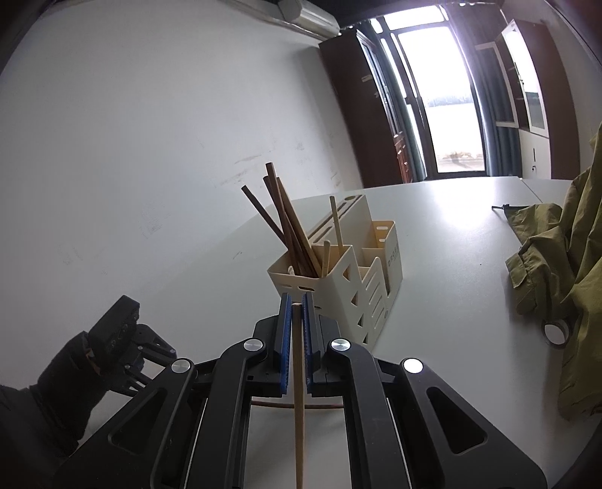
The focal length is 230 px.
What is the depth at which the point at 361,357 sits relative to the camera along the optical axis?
8.0 cm

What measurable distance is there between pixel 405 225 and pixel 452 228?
0.127m

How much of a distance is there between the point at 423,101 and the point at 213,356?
3439mm

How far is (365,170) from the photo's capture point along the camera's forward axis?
228.8 cm

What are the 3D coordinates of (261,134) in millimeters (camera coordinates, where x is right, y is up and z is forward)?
(-224, 650, 1233)

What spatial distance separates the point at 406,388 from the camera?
6.4cm

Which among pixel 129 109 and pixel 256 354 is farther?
pixel 129 109

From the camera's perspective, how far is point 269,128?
1.278m

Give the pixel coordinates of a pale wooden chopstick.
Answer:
(299, 394)

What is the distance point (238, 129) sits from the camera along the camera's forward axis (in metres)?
1.104

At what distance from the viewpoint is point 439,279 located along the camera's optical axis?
348 mm

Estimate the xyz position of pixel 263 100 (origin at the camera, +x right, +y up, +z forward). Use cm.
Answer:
(-22.2, 90.5, 123.2)

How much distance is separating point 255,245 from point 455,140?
3.141 meters

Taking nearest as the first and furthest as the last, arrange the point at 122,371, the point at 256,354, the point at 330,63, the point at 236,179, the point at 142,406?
the point at 142,406 < the point at 256,354 < the point at 122,371 < the point at 236,179 < the point at 330,63

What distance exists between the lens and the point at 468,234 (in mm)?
415

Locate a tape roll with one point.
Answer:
(555, 333)

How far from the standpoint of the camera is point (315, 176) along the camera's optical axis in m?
1.673

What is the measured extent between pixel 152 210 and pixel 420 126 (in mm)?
3165

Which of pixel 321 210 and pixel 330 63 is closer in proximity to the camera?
pixel 321 210
